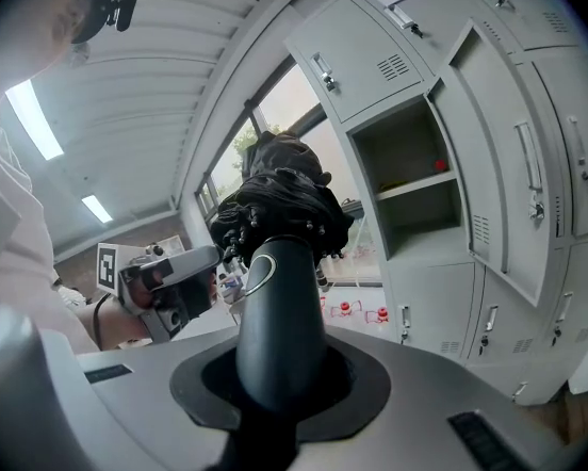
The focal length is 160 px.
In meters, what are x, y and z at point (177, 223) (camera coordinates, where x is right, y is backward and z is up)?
(-3.132, -3.761, 0.347)

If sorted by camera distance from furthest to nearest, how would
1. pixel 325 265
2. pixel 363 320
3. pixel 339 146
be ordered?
pixel 325 265
pixel 339 146
pixel 363 320

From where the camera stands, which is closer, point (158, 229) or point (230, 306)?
point (230, 306)

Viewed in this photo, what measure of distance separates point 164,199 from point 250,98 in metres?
3.563

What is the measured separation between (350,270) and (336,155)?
3.668ft

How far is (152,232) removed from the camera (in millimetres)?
3208

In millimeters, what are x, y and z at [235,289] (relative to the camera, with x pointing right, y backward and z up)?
(-890, -2311, -825)

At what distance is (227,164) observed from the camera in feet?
7.619

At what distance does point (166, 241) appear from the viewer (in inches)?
134.60

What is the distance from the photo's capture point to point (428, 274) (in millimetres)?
410

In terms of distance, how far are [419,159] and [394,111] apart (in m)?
0.398

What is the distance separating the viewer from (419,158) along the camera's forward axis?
0.606 m

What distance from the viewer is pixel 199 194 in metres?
3.377

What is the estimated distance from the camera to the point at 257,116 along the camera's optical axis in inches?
60.28

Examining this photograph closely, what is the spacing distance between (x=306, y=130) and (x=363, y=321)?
5.227 feet

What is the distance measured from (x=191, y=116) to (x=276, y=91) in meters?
1.227

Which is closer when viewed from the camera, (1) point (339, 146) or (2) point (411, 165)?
(2) point (411, 165)

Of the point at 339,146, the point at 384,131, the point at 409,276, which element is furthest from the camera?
the point at 339,146

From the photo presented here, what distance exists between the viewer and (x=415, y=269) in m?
0.435

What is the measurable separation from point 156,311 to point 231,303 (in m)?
2.180

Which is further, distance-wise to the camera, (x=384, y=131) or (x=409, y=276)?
(x=384, y=131)

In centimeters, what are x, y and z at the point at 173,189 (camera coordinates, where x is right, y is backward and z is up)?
(-288.6, -324.5, 113.0)

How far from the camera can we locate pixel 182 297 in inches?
7.58
